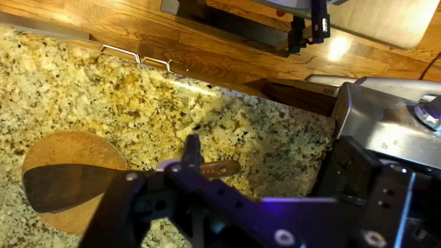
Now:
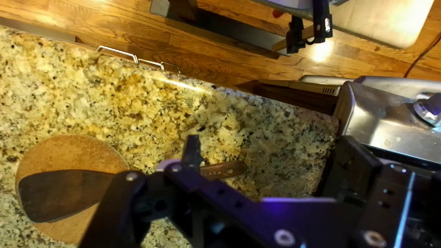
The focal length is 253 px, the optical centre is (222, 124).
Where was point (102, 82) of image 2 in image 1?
[101, 81]
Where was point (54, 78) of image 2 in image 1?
[57, 76]
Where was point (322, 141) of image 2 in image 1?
[317, 142]
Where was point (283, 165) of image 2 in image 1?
[277, 165]
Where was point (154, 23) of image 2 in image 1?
[164, 21]
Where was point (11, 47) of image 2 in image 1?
[18, 46]
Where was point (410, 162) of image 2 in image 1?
[409, 165]
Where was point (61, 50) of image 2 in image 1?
[64, 49]
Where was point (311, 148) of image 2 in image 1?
[306, 149]
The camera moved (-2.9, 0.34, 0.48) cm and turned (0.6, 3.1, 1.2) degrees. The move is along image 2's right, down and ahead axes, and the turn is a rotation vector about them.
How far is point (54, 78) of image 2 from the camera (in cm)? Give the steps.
Match in image 1: (57, 76)
Lens distortion: small
With the camera's turn undone = (57, 76) rotated by (-0.6, -3.1, -1.2) degrees = (36, 81)
Parallax in x = 36 - 54 = -18 px
Pixels from centre = 36 - 222 = -186 px
Depth = (focal length · move right - pixels from centre · move ahead) / parallax = (253 · (-2.9) - (-186) · 0.48) / (-18) = (-733.7 - (-89.28)) / (-18) = -644.42 / (-18) = 35.8 cm
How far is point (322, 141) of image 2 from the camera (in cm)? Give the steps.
Match in image 1: (317, 142)
Lens distortion: small
With the camera's turn undone = (317, 142) rotated by (-0.6, -3.1, -1.2) degrees = (302, 142)
Parallax in x = 302 - 322 = -20 px
Pixels from centre = 302 - 222 = 80 px
Depth = (focal length · move right - pixels from centre · move ahead) / parallax = (253 · (-2.9) - 80 · 0.48) / (-20) = (-733.7 - 38.4) / (-20) = -772.1 / (-20) = 38.6 cm
